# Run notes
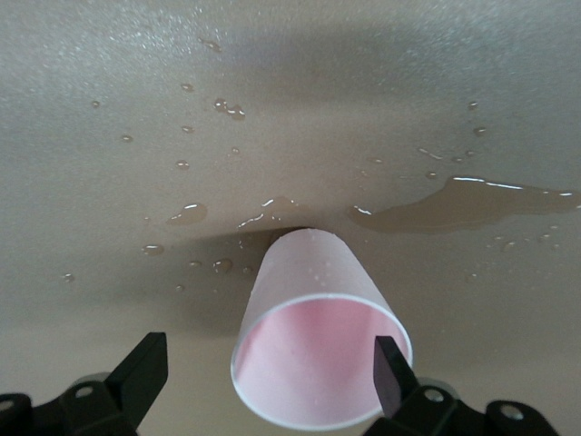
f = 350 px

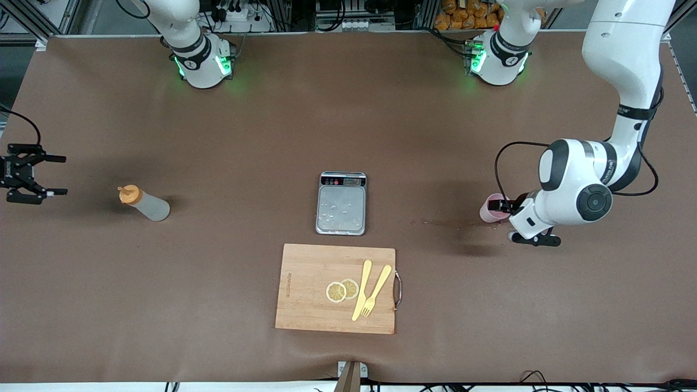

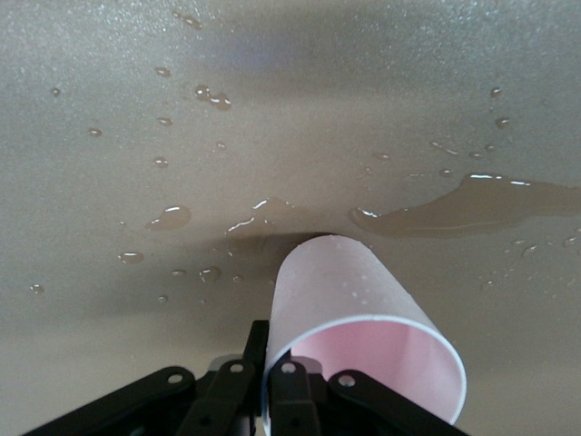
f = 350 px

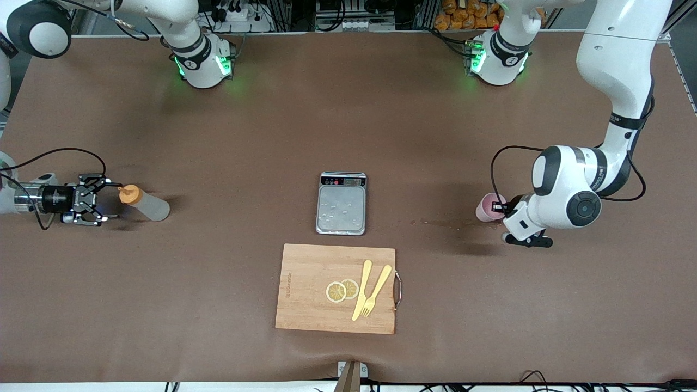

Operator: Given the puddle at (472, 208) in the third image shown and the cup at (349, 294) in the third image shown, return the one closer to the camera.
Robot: The cup is closer to the camera.
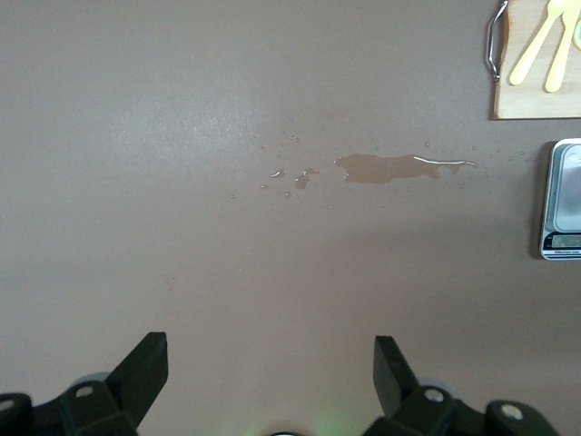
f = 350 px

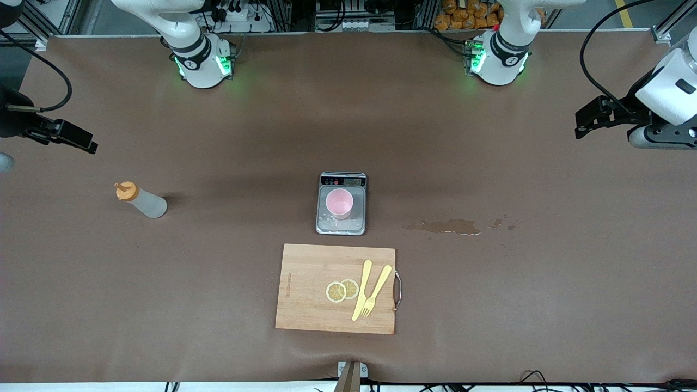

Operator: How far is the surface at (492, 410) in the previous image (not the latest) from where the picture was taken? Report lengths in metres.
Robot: I'd estimate 0.095 m.
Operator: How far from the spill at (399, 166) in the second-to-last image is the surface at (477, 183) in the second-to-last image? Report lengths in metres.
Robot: Estimated: 0.136 m.
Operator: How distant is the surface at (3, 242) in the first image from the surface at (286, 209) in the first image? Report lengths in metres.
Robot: Straight line: 0.167 m.
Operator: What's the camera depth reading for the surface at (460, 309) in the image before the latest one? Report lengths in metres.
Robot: Somewhere near 0.645 m.
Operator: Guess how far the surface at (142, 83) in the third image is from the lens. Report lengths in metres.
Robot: It's roughly 0.152 m from the lens.
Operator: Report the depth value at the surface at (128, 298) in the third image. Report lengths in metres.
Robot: The depth is 0.201 m.
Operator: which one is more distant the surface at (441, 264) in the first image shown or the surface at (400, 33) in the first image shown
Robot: That would be the surface at (441, 264) in the first image shown.
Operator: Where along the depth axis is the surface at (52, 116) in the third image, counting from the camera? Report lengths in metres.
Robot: 0.156 m or so.
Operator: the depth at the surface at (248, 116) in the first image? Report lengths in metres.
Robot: Depth: 0.185 m.
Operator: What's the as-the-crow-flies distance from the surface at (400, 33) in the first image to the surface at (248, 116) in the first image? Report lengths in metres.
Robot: That's roughly 0.087 m.
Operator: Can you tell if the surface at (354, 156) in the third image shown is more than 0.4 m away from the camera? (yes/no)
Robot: no
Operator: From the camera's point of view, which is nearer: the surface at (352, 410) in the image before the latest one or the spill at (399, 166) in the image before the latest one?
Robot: The spill at (399, 166) in the image before the latest one is nearer the lens.
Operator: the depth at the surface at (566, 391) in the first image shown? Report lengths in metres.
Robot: 0.293 m.
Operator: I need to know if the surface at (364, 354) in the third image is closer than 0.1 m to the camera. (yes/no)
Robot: no
